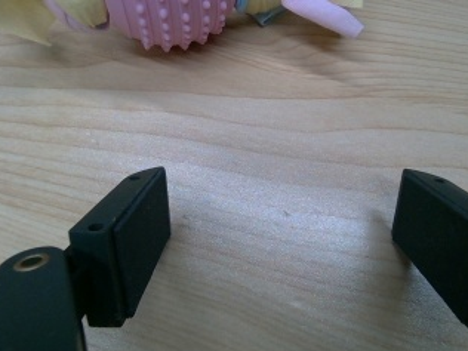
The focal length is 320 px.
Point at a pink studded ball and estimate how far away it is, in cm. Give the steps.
Pixel: (165, 22)
Opposite edges: (114, 25), (222, 25)
Apparent size = 222 − 114 = 108 px
Physical size ≈ 4.0 cm
Depth = focal length × physical size / apparent size = 320 × 4.0 / 108 = 11.9 cm
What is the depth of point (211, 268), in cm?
9.7
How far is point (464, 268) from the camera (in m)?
0.065
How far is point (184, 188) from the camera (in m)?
0.109
